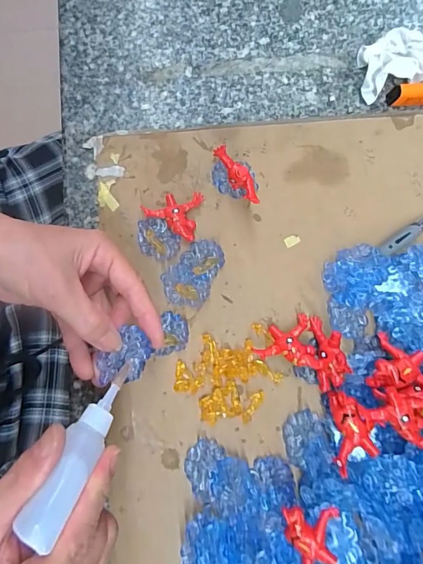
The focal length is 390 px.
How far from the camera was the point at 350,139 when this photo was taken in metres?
0.33

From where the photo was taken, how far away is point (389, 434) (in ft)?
1.04

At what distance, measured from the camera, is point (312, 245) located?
330 millimetres

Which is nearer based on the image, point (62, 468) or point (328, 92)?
point (62, 468)

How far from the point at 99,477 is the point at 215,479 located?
0.378 feet

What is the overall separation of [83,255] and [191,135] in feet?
0.47

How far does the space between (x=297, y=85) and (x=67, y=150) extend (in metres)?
0.22

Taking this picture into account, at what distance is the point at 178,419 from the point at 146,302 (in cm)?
10.5

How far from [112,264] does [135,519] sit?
18.3cm

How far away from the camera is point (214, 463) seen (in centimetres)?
31.9

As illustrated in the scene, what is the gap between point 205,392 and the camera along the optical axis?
320 millimetres

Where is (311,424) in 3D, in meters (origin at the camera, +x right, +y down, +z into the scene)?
(0.070, 0.094, 0.327)

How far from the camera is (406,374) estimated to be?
308 millimetres

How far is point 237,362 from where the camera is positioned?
32.0 cm

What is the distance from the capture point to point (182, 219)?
307mm

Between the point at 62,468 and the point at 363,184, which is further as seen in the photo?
the point at 363,184

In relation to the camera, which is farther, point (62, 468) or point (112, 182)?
point (112, 182)

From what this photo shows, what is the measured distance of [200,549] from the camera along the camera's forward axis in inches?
12.17

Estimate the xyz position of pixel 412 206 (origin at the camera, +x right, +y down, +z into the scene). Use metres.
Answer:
(0.167, -0.072, 0.336)

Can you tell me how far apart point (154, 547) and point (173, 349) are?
5.15 inches

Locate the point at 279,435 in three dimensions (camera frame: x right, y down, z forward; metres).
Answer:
(0.047, 0.102, 0.329)
